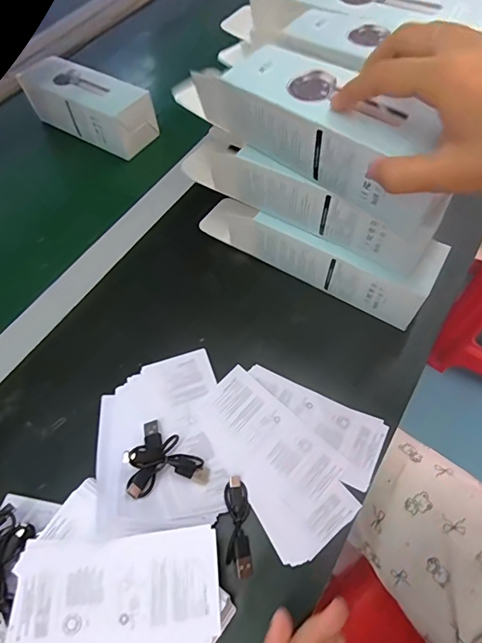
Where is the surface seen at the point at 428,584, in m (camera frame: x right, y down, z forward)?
(0.189, 0.266, 0.434)

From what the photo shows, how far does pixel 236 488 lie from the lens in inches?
12.38

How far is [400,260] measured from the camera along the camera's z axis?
33.9 centimetres

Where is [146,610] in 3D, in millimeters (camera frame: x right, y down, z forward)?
(-56, 170, 253)

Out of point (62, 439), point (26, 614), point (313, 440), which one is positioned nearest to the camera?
point (26, 614)

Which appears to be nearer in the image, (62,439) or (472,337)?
(62,439)

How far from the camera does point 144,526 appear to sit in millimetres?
275

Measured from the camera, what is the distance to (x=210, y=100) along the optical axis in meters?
0.33

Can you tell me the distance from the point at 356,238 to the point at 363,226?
15 mm

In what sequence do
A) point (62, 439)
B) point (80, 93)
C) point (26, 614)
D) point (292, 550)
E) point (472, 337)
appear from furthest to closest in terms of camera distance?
point (472, 337) → point (80, 93) → point (62, 439) → point (292, 550) → point (26, 614)

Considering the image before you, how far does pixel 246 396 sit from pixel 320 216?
0.521ft

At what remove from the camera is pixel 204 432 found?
0.34 metres

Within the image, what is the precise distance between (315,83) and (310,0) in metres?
0.12

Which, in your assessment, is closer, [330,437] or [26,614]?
[26,614]

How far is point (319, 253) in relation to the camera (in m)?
0.37

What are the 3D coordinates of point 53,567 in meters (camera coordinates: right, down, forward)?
(-0.116, 0.152, 0.265)

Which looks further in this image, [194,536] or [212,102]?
[212,102]

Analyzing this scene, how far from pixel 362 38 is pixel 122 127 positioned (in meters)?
0.30

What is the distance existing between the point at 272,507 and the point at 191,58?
23.71 inches

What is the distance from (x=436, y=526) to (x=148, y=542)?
0.32 meters

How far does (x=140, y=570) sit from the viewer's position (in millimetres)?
260

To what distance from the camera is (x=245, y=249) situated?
43.8 cm

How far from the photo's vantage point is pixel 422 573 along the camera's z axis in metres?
0.44
